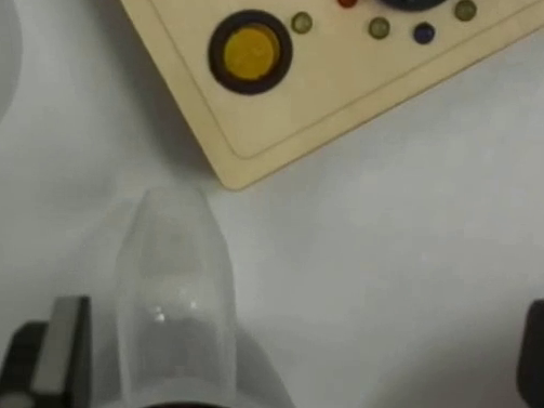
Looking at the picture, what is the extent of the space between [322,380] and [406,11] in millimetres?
124

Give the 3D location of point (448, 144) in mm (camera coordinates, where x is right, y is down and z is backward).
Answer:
(55, -19, -265)

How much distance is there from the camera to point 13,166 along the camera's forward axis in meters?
0.251

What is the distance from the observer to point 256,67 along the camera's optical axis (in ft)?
0.727

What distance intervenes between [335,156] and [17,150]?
103 mm

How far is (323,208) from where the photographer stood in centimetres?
26.4

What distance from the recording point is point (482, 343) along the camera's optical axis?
0.278 metres

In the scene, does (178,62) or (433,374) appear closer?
(178,62)

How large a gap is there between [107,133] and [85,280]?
0.164 ft

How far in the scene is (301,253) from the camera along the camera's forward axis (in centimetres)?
26.6

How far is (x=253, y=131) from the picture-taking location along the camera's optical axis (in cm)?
22.7

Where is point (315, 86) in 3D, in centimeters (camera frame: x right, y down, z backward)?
(1.1, -3.3, -22.7)

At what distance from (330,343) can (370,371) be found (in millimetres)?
17

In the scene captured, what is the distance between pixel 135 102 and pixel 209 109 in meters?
0.037

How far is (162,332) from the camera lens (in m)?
0.183

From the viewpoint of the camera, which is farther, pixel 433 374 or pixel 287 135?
pixel 433 374

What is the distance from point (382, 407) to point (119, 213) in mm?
112

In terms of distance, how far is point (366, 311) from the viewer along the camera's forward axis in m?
0.272

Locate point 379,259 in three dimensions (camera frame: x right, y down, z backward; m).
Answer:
(0.034, 0.018, -0.269)

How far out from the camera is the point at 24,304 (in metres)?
0.259
